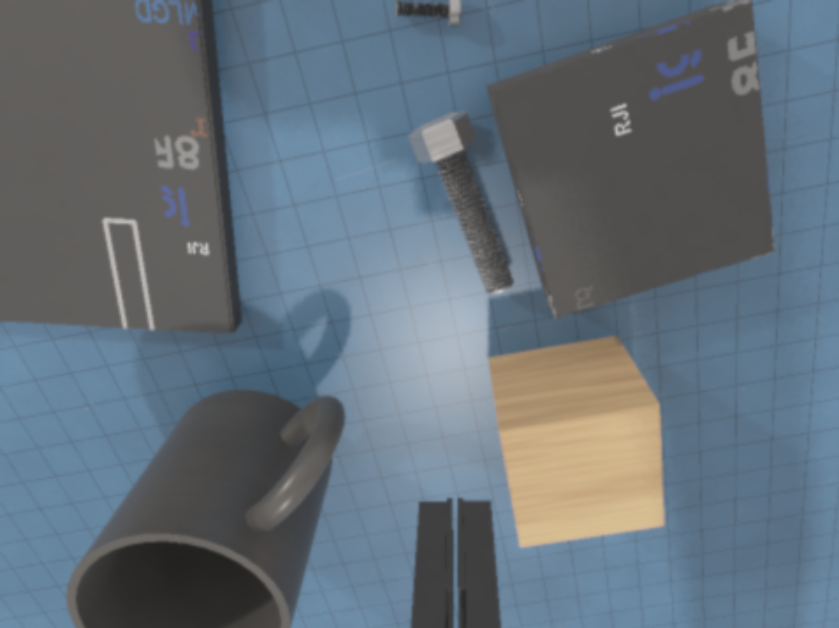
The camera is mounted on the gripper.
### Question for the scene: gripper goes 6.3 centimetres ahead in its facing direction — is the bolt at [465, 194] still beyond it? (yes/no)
Yes

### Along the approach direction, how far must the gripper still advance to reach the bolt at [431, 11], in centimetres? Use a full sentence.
The along-axis distance from the fingertips to the bolt at [431, 11] works out to 10.9 centimetres.

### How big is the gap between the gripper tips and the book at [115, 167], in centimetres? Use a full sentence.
The distance separating the book at [115, 167] from the fingertips is 16.6 centimetres.

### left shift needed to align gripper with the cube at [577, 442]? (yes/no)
No

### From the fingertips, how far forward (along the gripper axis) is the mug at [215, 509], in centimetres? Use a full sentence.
The along-axis distance from the fingertips to the mug at [215, 509] works out to 3.5 centimetres.

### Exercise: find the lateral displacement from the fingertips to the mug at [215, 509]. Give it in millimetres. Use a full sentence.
The sideways correction needed to align the end effector with the mug at [215, 509] is 78 millimetres left.

